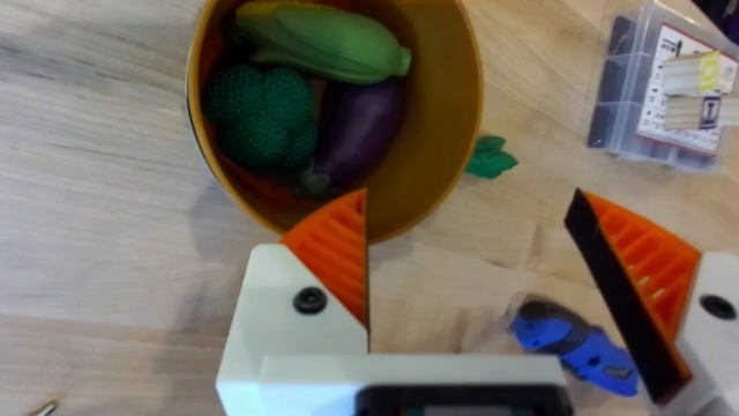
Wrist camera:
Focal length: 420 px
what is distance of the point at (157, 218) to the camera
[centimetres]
24 cm.

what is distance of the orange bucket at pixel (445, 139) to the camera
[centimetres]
It's roughly 23 cm from the lens.

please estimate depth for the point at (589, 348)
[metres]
Roughly 0.40 m.

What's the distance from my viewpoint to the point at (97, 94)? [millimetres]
I'd say 223 mm.

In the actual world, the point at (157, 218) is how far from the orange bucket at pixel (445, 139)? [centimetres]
I get 17 cm.

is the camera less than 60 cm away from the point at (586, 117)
Yep

